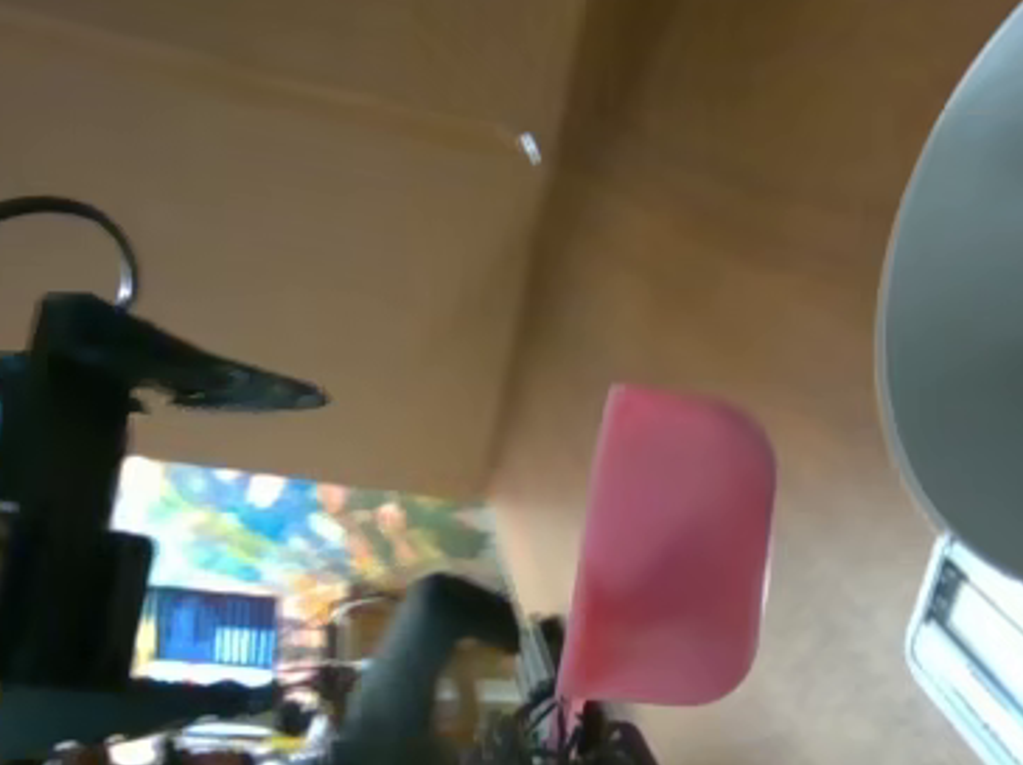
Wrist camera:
Question: Next: overall length of the pink scoop.
Options: 0.036 m | 0.018 m
Answer: 0.036 m

Question: The pink scoop: how wide?
Options: 0.005 m | 0.022 m | 0.010 m | 0.046 m
Answer: 0.022 m

Question: From the camera, how far is the pink scoop?
Options: 0.161 m | 0.103 m
Answer: 0.103 m

